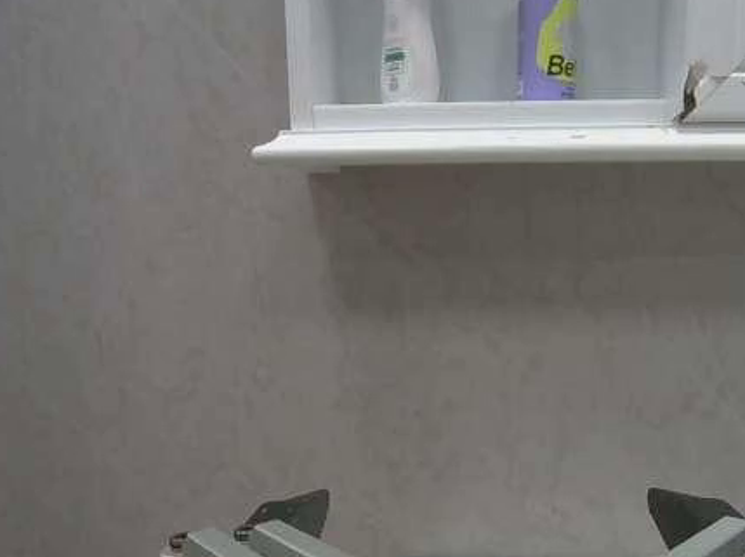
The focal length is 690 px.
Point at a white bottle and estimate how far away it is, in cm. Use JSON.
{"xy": [410, 68], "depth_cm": 51.0}
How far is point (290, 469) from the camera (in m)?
0.666
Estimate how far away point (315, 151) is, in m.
0.475
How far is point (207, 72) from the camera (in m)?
0.600
